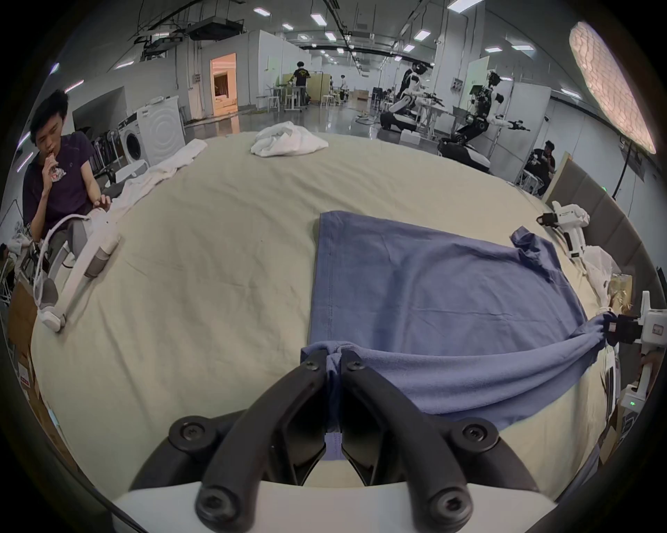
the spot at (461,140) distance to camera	1789 mm
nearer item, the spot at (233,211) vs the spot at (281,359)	the spot at (281,359)
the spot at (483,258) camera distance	282 mm
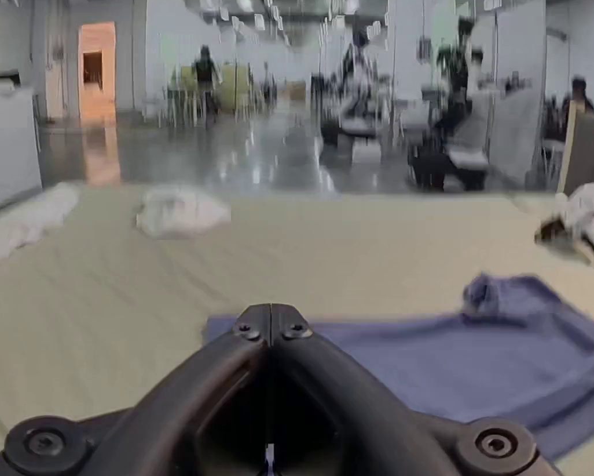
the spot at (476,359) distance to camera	434 mm
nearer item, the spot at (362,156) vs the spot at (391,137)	the spot at (362,156)
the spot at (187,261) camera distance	653 mm
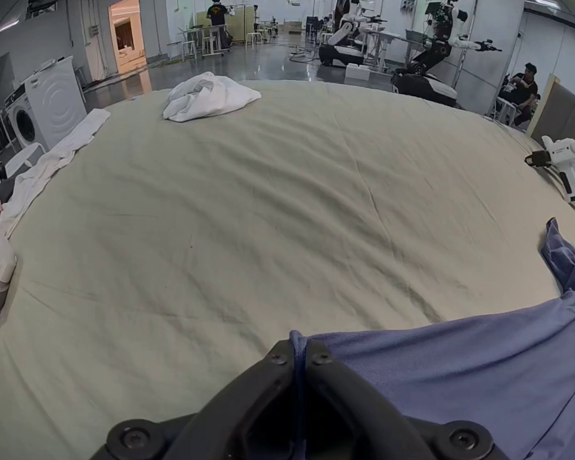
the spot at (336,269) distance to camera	216 mm
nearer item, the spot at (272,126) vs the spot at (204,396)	the spot at (204,396)
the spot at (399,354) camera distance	150 mm
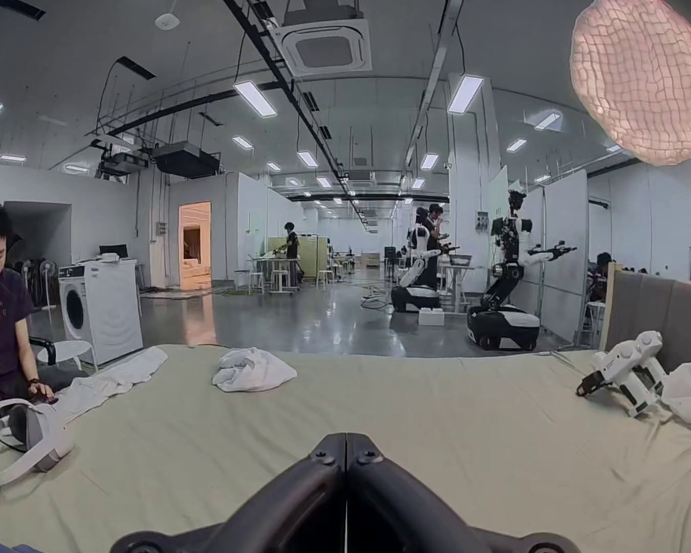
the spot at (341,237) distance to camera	7526 mm
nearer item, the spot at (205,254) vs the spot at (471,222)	the spot at (471,222)
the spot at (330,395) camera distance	703 mm
